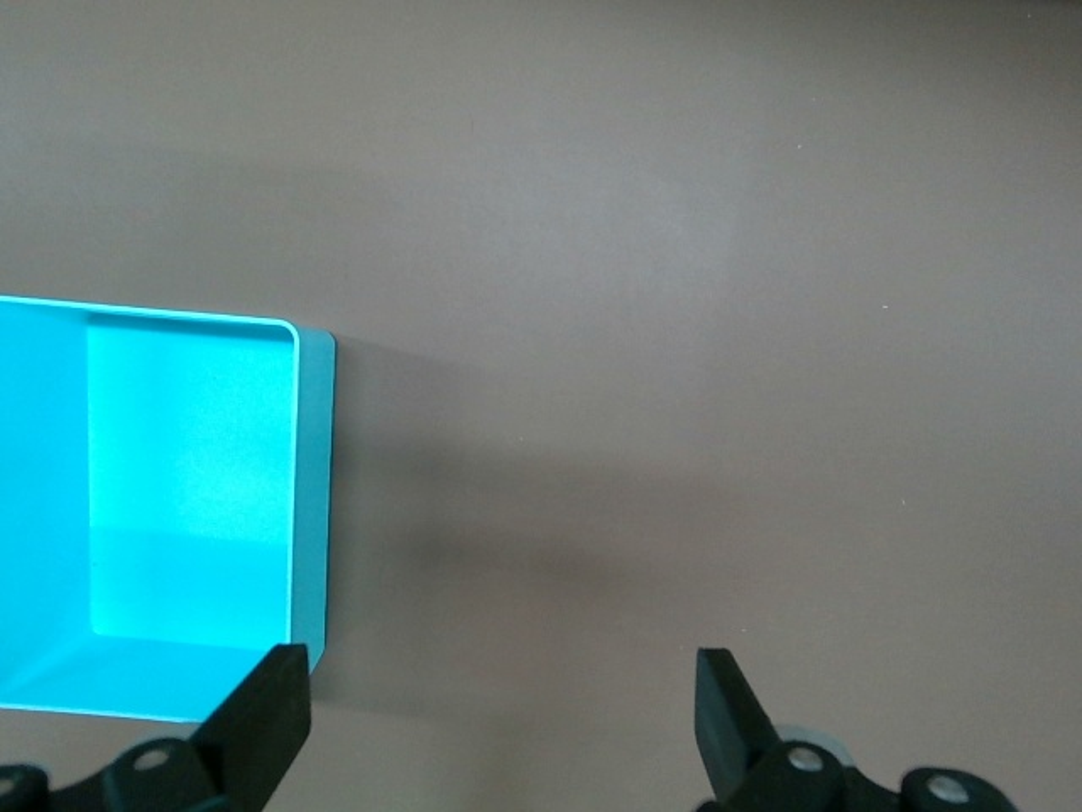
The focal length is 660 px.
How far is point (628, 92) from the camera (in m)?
0.539
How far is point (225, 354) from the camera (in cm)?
57.3
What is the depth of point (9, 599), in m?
0.516
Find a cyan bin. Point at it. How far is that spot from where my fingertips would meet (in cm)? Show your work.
Where the fingertips would meet: at (505, 661), depth ~ 16.4 cm
Cyan bin: at (166, 432), depth ~ 58.4 cm
Forward = object depth - fingertip depth = 58.4 - 16.4 = 42.0 cm
Right of the fingertips ~ -33.0 cm
Down from the fingertips ~ -4.5 cm
Distance = sqrt(forward**2 + right**2 + down**2) = sqrt(42.0**2 + (-33.0)**2 + (-4.5)**2) = 53.6 cm
